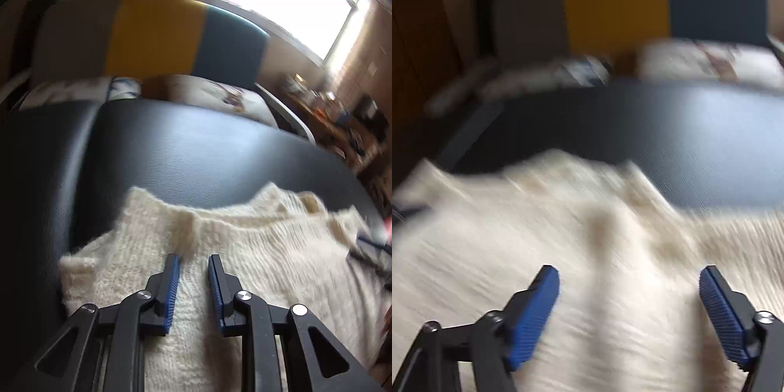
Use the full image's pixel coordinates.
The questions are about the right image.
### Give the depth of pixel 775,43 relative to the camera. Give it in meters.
0.517 meters or so.

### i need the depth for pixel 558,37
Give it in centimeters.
78.8 centimeters, roughly.

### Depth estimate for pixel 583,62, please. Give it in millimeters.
The depth is 730 millimeters.

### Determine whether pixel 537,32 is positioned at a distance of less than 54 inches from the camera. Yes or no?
yes

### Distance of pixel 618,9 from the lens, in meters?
It's 0.672 meters away.

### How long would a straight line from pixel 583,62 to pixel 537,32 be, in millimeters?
approx 283 millimeters

